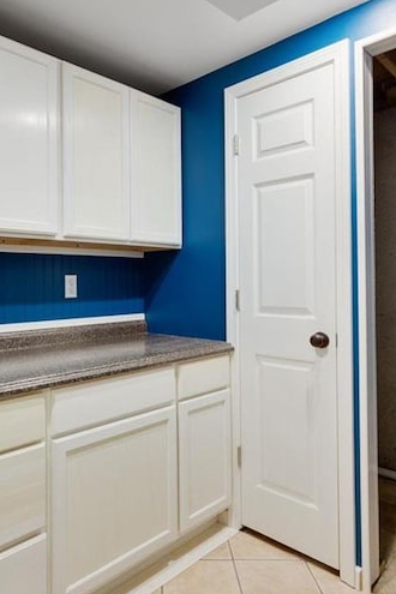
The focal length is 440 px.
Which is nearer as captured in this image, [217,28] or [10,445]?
[10,445]

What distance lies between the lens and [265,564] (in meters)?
2.00

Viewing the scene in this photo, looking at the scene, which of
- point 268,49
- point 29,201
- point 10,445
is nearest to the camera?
point 10,445

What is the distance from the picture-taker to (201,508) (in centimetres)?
205

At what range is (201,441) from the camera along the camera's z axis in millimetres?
2051

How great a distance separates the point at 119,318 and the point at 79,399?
1004mm

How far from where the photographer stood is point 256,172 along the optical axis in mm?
2091

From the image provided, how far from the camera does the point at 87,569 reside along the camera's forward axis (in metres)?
1.58

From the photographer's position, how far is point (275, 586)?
1.87 metres

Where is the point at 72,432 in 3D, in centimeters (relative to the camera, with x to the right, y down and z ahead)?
(-44, 47, 151)

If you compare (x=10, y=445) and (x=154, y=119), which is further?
(x=154, y=119)

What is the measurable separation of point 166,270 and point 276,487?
123 cm

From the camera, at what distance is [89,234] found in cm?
195

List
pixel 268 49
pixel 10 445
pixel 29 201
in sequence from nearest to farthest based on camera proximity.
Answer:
pixel 10 445
pixel 29 201
pixel 268 49

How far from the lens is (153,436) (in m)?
1.82

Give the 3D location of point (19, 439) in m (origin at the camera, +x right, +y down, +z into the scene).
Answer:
(-0.57, 0.45, 1.36)

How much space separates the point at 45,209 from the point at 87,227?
22 centimetres

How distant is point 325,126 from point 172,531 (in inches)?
70.8

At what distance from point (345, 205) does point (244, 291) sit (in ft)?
1.98

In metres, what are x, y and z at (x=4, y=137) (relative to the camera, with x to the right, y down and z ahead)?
(-0.76, -0.62, 1.63)

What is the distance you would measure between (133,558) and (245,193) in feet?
5.35

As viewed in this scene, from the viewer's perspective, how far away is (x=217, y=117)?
226 centimetres

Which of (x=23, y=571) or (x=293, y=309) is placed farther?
(x=293, y=309)
